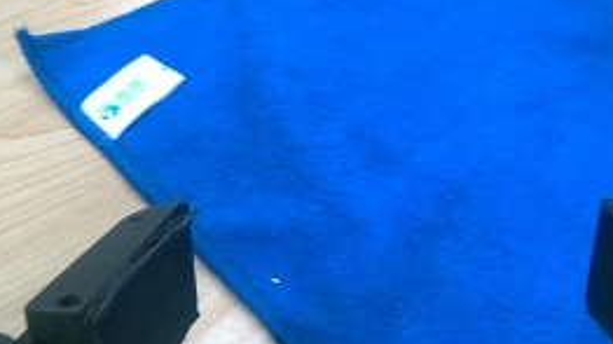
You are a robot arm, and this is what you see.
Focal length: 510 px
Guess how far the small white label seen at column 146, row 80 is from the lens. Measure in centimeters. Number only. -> 19.0
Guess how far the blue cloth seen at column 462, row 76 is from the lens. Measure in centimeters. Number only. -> 20.4
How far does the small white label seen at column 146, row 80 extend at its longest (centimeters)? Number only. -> 3.4
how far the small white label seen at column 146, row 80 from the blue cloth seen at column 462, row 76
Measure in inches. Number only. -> 4.8
